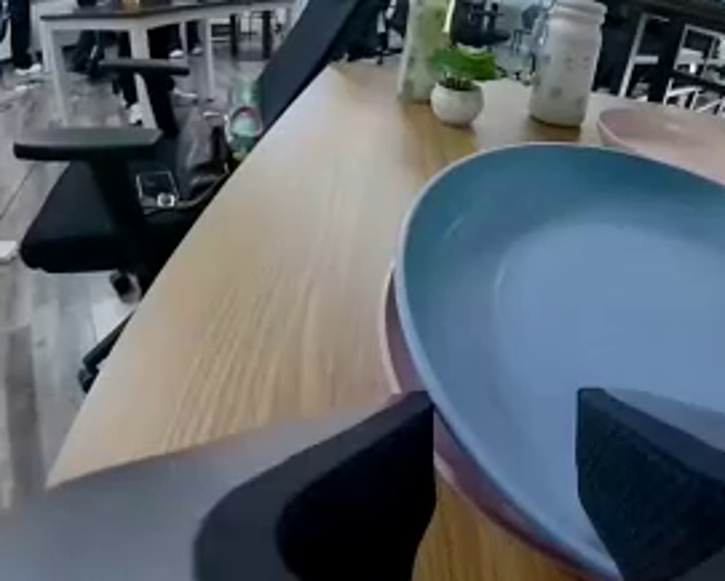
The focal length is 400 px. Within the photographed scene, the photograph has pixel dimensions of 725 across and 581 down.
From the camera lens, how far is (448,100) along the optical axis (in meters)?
0.396

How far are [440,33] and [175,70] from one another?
877 millimetres

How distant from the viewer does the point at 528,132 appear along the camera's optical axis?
0.415m

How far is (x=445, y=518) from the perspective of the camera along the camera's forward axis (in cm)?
13.5

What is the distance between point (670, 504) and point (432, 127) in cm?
42.0

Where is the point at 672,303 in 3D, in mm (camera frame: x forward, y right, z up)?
(148, 137, -13)

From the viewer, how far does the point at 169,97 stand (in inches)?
41.78

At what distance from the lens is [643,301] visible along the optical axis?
5.93 inches

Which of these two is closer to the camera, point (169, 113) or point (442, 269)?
point (442, 269)

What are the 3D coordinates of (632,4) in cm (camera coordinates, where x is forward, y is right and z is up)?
(87.5, 82.1, 91.8)

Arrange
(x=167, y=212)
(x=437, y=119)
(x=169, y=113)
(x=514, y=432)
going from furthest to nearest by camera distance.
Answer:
(x=169, y=113), (x=167, y=212), (x=437, y=119), (x=514, y=432)

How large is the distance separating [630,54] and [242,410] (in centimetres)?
146.9

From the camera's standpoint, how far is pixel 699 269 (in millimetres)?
156

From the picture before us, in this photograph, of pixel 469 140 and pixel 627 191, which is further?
pixel 469 140

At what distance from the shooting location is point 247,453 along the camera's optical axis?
3.25 inches

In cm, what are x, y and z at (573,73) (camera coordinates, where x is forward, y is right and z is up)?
(38.6, 24.1, 25.7)

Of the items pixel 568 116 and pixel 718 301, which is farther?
pixel 568 116

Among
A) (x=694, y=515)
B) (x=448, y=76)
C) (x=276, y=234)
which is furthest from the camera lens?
(x=448, y=76)

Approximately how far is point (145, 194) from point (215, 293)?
79.3 centimetres

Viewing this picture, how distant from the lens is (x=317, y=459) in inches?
3.08

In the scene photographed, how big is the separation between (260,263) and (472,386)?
0.153m

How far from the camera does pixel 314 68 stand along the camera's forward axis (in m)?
0.652

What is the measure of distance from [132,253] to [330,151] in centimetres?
57.1
